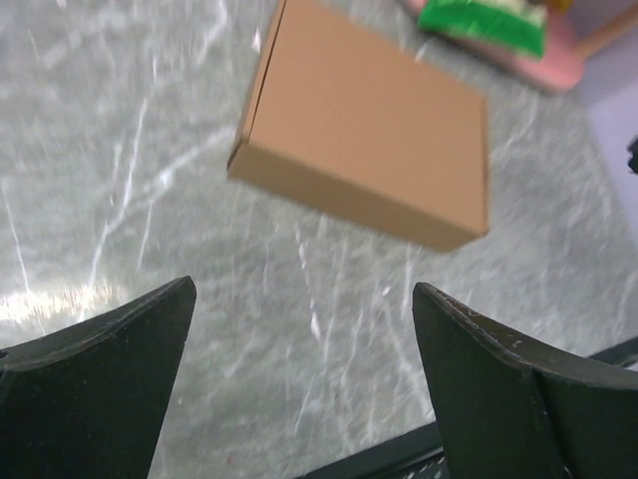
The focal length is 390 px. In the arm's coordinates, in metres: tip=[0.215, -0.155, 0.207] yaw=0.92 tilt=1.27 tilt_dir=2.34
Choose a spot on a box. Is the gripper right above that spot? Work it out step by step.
Box: at (357, 130)
Going straight down, the gripper lands at: (203, 336)
Gap right in the picture ≈ 0.104 m
Gap up in the picture ≈ 0.185 m
Picture right, in the arm's axes = (cos(yaw), sin(yaw)) = (cos(0.92), sin(0.92)) = (0.606, 0.796)
Picture up, in the arm's axes = (-sin(yaw), cos(yaw)) = (-0.796, 0.606)
Move = gap right × picture right + gap up × picture up = 0.104 × (0.606, 0.796) + 0.185 × (-0.796, 0.606) = (-0.084, 0.195) m
New position = tip + move = (0.215, -0.155) + (-0.084, 0.195) = (0.131, 0.040) m
Length of the move = √((-0.084)² + 0.195²) = 0.212 m
Lined up (within 0.02 m)? 0.212 ≥ 0.02, so no
